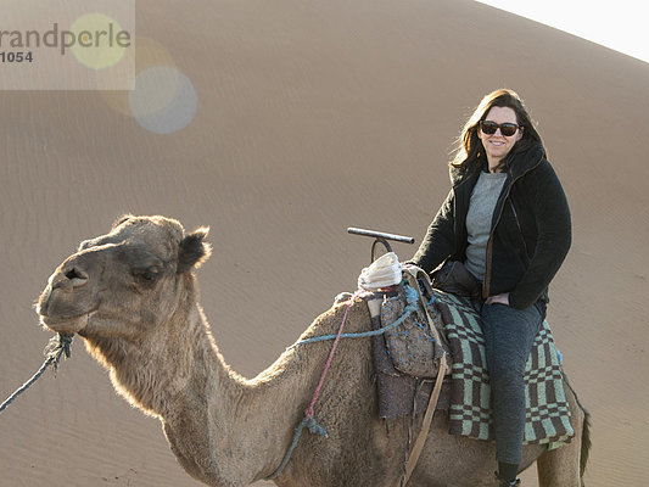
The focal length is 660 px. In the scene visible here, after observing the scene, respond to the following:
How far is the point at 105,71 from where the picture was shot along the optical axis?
18132 millimetres

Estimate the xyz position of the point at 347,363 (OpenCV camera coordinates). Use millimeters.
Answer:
(113, 588, 3255)

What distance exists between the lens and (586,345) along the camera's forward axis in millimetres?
11069

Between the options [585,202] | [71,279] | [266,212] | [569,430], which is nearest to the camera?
[71,279]

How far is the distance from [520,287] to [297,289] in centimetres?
850

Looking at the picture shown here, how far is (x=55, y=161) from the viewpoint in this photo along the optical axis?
1389 cm

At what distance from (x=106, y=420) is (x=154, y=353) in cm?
549

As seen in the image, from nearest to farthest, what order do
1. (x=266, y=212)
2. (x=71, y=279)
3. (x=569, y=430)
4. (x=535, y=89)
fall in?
(x=71, y=279) → (x=569, y=430) → (x=266, y=212) → (x=535, y=89)

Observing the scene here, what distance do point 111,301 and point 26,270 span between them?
876cm

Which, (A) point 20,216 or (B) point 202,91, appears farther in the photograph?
(B) point 202,91

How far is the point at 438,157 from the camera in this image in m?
18.3

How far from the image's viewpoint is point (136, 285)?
8.10 feet

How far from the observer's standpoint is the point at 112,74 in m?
18.1

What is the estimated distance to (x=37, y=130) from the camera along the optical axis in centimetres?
1494

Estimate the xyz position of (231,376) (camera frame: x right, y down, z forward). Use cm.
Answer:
(-41, 60, 296)

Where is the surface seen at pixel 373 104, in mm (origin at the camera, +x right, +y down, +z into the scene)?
(1459, -4182, 19941)

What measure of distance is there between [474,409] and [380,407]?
51 cm

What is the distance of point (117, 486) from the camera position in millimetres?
6534

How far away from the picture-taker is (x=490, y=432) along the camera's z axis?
3.31 m

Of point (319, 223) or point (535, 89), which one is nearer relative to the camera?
point (319, 223)

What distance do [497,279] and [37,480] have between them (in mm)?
5185

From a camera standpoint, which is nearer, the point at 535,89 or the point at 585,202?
the point at 585,202

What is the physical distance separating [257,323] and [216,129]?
27.2 feet
